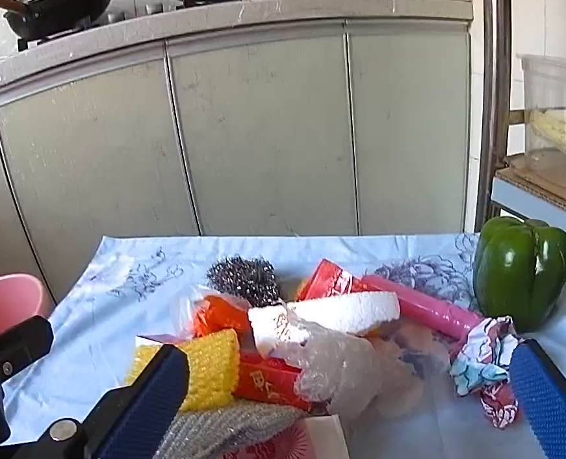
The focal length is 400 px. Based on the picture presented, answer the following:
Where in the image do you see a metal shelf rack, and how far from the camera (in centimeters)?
(491, 63), 42.6 centimeters

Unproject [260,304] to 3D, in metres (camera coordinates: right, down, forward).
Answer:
(-0.019, 0.060, 0.317)

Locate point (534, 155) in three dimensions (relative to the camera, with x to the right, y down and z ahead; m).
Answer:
(0.337, -0.104, 0.460)

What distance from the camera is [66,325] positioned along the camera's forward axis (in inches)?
13.64

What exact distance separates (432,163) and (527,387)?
100.3 cm

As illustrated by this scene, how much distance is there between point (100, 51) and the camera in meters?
0.662

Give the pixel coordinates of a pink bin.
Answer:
(7, 307)

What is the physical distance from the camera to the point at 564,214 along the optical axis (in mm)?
371

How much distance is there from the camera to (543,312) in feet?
0.798

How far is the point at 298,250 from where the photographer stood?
410 millimetres

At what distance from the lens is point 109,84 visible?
705mm

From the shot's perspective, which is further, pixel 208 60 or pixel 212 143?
pixel 212 143

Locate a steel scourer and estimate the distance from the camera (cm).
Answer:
(244, 281), 32.8 cm

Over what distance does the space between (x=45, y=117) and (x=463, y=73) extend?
3.275ft

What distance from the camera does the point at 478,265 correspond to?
292mm

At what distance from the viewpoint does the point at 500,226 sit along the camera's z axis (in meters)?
0.267

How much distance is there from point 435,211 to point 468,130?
251 mm

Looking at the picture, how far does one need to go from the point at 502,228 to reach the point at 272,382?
19.6 cm

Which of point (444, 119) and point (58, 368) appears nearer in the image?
point (58, 368)

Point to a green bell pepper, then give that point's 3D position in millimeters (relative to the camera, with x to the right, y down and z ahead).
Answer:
[524, 271], at (165, 30, 240)

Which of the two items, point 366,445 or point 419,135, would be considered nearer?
point 366,445

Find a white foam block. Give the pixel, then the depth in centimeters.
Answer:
[342,313], 23.5 centimeters
